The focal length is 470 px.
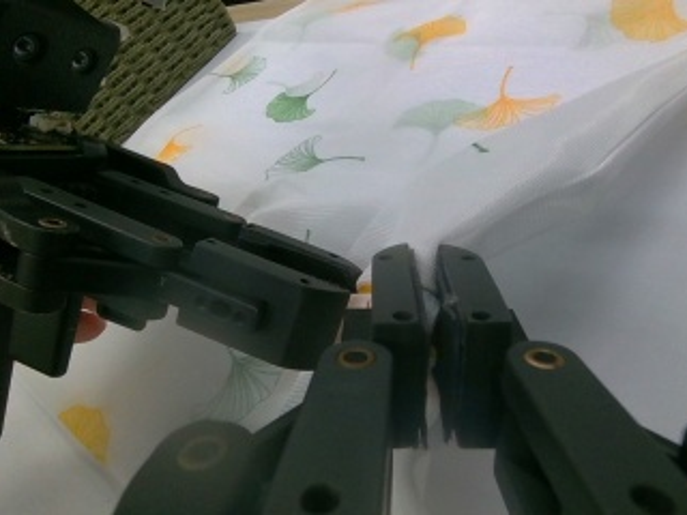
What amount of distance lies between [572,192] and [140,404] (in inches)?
8.07

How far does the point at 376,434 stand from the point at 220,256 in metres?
0.07

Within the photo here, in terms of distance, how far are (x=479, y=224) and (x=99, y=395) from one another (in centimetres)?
19.9

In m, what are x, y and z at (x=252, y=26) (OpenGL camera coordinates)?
(-0.095, 0.245, -0.502)

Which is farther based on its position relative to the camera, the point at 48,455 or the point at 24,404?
the point at 24,404

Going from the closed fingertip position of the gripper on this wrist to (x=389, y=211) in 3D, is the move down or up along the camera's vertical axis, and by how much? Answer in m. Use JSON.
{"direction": "up", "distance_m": 0.031}

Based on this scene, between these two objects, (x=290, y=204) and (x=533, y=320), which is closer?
(x=533, y=320)

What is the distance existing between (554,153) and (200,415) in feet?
0.57

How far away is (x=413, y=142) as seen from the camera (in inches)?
10.05

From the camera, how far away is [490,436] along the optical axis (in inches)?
3.11

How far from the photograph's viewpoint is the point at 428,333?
84 mm

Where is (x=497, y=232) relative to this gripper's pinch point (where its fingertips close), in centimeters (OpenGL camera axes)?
(3.3, 1.7, -4.2)

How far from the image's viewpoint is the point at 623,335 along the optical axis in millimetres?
147

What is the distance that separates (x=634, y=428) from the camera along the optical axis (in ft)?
0.18

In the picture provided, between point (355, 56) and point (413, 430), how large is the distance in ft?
1.07

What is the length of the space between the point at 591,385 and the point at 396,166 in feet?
0.65

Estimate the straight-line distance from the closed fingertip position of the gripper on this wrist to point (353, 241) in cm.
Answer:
11.4

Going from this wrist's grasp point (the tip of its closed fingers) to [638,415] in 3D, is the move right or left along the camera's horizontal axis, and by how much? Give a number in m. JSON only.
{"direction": "right", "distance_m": 0.070}

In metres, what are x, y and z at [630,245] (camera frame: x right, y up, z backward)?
(0.107, 0.004, -0.165)

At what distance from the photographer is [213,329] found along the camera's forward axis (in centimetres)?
12.9

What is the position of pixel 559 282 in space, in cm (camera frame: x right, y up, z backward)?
(8.1, -0.9, -16.8)

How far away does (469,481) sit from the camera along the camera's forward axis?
0.13 meters

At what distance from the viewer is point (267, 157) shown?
307mm

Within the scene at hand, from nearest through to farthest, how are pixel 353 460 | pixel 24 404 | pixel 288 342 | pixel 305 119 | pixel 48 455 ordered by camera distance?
pixel 353 460, pixel 288 342, pixel 48 455, pixel 24 404, pixel 305 119

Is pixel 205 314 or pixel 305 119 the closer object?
pixel 205 314

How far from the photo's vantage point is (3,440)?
0.795 ft

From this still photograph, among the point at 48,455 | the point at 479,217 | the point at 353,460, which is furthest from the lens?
the point at 48,455
